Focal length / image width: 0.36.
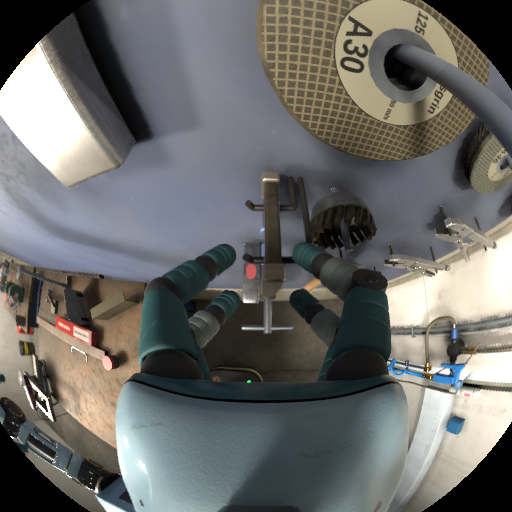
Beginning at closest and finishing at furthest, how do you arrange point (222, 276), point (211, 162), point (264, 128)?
point (264, 128)
point (211, 162)
point (222, 276)

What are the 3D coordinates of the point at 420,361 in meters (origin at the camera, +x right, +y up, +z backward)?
(0.806, -0.517, -0.533)

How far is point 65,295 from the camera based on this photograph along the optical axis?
0.605 meters

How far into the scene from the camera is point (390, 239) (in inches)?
11.77

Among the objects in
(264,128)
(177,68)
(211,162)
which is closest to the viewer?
(177,68)

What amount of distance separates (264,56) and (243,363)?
1672 mm

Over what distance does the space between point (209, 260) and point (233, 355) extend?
1.571 m

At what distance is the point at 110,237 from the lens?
0.301 m

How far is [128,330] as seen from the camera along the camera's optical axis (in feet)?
2.282

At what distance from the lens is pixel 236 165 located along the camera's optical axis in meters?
0.159

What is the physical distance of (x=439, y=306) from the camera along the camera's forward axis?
0.495m

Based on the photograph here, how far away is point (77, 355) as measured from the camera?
62.5 cm

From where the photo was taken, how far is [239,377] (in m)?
1.134

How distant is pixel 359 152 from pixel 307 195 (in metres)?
0.128

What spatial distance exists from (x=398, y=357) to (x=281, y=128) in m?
1.200

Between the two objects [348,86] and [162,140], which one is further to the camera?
[162,140]

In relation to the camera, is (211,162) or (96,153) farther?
(211,162)

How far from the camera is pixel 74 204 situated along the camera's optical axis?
18.1 centimetres

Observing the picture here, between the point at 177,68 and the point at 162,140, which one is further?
the point at 162,140

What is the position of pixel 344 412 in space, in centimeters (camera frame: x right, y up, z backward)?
(1.6, -2.9, -2.2)

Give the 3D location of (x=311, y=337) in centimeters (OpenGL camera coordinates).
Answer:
(48.0, -70.5, -143.5)

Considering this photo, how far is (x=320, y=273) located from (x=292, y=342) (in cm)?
154.9

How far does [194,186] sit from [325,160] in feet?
0.456
